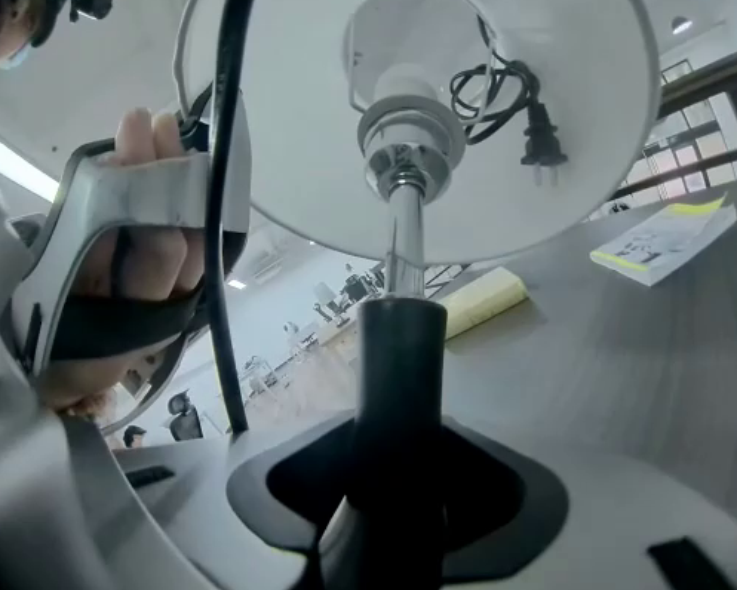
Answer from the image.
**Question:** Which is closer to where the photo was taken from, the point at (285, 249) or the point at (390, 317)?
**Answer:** the point at (390, 317)

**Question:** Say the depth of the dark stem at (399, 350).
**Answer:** approximately 0.08 m

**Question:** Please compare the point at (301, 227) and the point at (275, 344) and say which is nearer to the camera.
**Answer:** the point at (301, 227)

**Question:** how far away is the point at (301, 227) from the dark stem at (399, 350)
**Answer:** approximately 0.12 m

